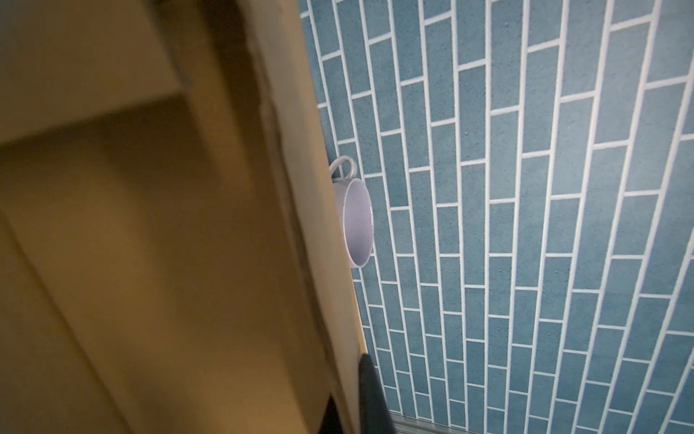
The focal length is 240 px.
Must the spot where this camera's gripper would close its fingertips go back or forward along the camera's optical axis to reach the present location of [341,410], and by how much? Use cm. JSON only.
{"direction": "back", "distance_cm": 3.0}

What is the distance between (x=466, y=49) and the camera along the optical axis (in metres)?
0.34

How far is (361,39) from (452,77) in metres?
0.15

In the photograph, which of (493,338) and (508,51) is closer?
(508,51)

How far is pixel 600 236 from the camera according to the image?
1.213 feet

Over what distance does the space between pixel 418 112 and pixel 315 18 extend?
21.7 cm

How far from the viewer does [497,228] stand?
41.4cm

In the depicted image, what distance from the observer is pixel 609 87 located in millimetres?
307

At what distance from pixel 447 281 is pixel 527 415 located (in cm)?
35.8

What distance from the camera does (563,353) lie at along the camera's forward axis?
0.46 m

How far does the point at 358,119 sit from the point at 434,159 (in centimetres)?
14.5

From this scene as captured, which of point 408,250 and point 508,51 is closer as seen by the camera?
point 508,51

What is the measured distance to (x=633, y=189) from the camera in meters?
0.34

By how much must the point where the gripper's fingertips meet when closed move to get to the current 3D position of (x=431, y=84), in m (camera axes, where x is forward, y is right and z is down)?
(0.276, 0.120, -0.252)

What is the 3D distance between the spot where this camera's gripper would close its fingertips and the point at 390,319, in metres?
0.51

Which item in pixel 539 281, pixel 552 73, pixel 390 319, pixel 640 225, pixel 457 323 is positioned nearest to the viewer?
pixel 552 73

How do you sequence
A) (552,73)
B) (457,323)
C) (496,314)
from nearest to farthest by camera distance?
(552,73) → (496,314) → (457,323)

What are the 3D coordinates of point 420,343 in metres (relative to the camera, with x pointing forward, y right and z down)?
(0.565, 0.155, 0.250)

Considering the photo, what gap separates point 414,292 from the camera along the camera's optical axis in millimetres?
518

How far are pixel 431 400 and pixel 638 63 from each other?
699 mm

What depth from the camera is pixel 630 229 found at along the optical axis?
354 mm

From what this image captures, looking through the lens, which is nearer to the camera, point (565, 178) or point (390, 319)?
point (565, 178)

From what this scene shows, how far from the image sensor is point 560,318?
1.433ft

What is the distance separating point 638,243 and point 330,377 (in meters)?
0.51

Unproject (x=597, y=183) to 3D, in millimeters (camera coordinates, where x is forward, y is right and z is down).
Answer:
(347, 347, -59)

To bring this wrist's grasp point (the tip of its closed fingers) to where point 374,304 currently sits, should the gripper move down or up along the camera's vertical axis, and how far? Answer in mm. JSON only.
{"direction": "down", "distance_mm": 117}

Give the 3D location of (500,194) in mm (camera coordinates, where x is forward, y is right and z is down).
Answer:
(394, 237, -50)
